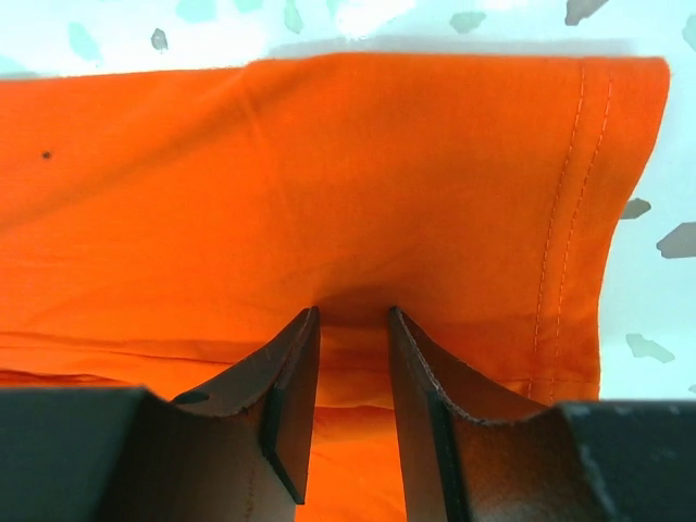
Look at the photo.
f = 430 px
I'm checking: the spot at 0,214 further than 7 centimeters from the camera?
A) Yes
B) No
A)
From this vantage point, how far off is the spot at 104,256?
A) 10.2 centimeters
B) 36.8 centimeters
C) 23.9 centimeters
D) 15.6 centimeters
D)
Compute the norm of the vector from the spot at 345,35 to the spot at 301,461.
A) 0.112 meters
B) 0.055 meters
A)
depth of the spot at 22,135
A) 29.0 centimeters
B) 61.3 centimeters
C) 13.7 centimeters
C)
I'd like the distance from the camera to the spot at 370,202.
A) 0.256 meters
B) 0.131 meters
B)
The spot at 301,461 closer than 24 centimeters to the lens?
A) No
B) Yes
B)
